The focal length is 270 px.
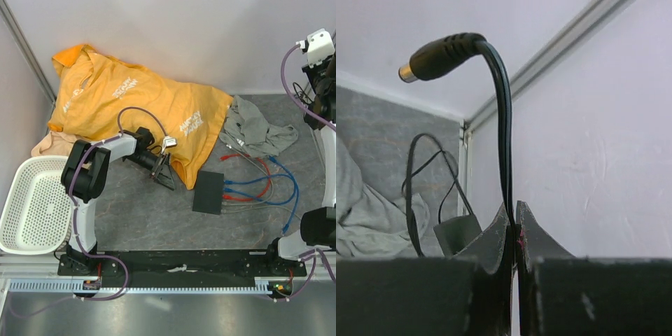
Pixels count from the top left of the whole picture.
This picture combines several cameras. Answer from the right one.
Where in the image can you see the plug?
(439,59)

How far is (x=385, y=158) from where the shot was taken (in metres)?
0.517

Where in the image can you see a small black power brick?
(457, 234)

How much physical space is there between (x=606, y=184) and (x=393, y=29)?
1.296 feet

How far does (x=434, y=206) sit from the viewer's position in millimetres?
543

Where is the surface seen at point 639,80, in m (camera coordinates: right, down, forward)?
(0.163, -0.106, 0.320)

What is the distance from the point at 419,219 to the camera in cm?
49.7

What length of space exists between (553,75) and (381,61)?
306 millimetres

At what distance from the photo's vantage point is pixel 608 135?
344 millimetres

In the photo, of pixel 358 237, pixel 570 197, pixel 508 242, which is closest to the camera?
pixel 508 242

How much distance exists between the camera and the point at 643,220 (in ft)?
0.942

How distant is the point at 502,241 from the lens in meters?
0.089

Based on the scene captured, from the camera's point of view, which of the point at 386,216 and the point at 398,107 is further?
the point at 398,107

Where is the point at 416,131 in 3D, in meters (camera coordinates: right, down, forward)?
(-0.179, -0.076, 0.574)

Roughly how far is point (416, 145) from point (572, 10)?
1.228 ft

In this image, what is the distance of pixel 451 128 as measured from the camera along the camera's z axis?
0.629 m

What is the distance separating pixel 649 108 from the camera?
11.91 inches

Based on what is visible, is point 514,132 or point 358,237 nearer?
point 358,237

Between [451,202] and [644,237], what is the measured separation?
0.384m
